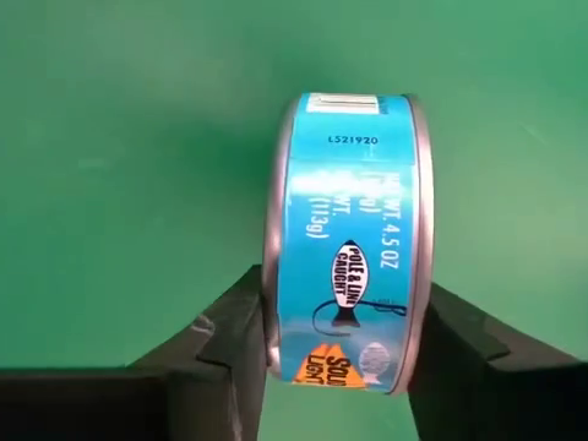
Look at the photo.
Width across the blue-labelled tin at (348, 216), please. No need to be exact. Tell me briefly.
In reality, the blue-labelled tin at (348, 216) is 3cm wide.
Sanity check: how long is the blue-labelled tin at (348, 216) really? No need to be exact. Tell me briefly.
The longest side of the blue-labelled tin at (348, 216) is approximately 7cm.
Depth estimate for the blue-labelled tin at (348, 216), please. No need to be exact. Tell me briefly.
The distance between the lens and the blue-labelled tin at (348, 216) is 8cm.
